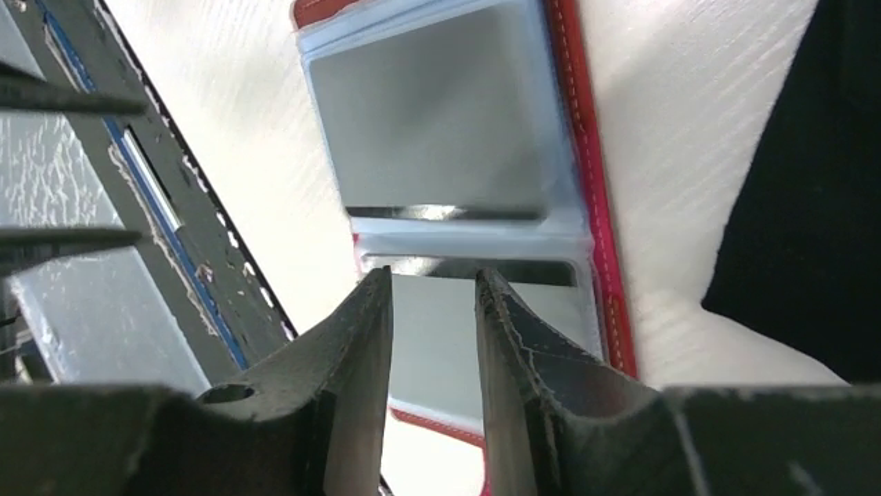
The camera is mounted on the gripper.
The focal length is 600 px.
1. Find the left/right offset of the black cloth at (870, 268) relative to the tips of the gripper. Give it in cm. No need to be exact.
Approximately 8 centimeters right.
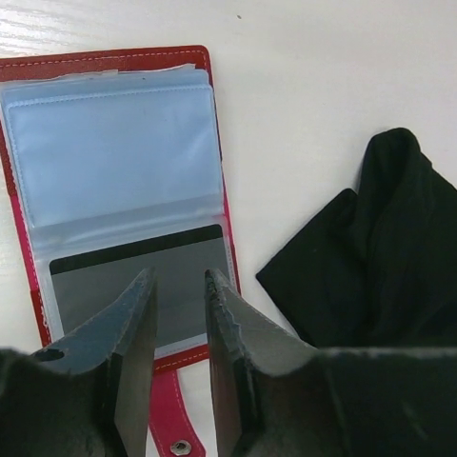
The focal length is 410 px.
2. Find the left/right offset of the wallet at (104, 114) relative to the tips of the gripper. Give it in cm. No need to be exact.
Approximately 3 centimeters left.
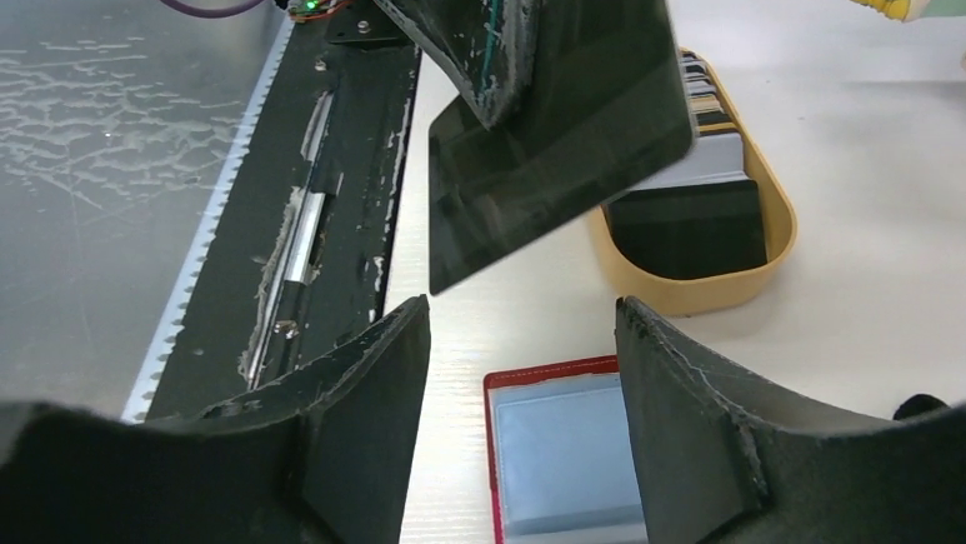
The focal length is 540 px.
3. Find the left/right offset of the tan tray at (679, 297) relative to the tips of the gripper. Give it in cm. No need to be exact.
Approximately 8 centimeters right.
